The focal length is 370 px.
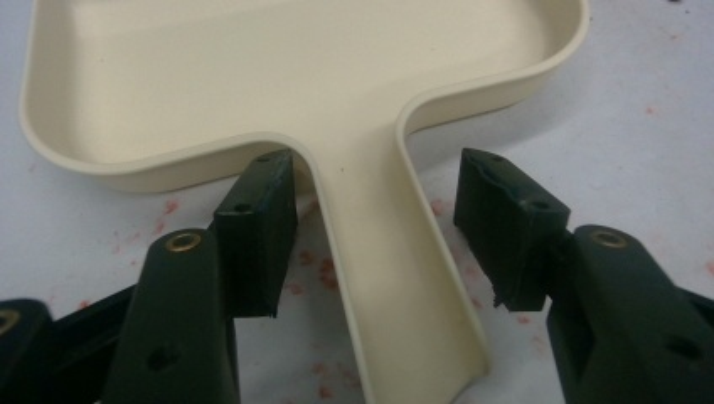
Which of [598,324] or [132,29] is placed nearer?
[598,324]

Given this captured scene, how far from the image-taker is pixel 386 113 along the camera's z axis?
0.123m

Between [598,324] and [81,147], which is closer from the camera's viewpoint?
[598,324]

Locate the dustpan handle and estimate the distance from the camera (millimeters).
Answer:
[379, 253], 95 millimeters

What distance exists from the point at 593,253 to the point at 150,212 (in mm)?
116

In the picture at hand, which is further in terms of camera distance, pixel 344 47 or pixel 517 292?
pixel 344 47

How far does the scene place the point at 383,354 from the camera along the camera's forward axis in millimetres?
86

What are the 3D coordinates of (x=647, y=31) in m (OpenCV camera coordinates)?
(0.109, -0.064, 0.136)

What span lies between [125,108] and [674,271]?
170mm

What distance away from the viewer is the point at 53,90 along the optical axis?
107 millimetres

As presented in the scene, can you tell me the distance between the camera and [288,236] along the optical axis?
90 mm

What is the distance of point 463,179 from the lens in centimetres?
9.2

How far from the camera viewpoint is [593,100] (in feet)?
0.407

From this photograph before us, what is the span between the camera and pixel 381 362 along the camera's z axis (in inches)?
3.36

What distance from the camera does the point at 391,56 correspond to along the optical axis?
0.133 metres

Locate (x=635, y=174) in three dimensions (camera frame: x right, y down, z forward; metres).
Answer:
(0.087, -0.009, 0.113)

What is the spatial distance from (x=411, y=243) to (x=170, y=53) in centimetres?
10.5

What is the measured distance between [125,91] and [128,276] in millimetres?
60
